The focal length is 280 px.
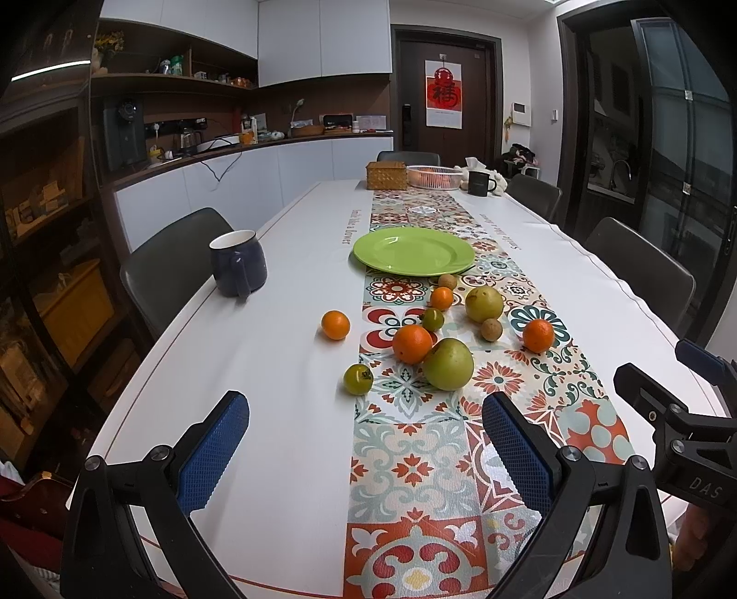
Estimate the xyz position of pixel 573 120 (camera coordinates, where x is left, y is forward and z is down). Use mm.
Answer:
(-1465, 1232, -1355)

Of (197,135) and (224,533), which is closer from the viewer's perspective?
(224,533)

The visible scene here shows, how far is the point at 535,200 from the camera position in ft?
2.88

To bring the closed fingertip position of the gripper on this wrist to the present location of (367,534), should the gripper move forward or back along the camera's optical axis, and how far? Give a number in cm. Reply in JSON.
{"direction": "forward", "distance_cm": 2.5}

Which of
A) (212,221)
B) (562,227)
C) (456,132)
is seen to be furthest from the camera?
(456,132)

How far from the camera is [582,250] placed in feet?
1.87

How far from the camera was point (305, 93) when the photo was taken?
1.79 meters

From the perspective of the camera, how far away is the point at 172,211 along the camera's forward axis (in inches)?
34.73

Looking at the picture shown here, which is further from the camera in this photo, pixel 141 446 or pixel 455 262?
pixel 455 262

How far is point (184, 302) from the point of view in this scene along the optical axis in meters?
0.44

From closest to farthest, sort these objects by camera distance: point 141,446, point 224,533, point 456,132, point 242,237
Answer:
1. point 224,533
2. point 141,446
3. point 242,237
4. point 456,132

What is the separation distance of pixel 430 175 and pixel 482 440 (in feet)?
3.45

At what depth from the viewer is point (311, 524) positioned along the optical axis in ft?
0.53

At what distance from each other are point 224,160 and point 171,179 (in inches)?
16.69

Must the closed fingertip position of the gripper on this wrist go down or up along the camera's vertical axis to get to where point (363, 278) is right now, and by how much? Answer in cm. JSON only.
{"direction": "up", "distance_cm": 9.0}

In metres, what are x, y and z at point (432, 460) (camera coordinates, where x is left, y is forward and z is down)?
(-0.054, 0.203, 0.120)

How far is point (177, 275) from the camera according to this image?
44.4 cm

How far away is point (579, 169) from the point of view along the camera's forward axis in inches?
56.35

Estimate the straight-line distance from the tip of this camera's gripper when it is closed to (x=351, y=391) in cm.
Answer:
12.9

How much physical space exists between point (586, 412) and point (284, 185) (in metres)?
2.28

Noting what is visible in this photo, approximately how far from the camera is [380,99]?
182.3cm

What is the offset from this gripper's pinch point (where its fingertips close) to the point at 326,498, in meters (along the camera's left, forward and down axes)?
(0.029, 0.049, 0.105)

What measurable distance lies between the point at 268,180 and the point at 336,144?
1.886 feet

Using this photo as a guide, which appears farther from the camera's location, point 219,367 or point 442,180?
point 442,180

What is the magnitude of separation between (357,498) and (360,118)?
2426 millimetres

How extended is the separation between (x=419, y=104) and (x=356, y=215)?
80.39 inches

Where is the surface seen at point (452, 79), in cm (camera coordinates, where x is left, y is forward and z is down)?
(-76.6, 178.5, -206.2)
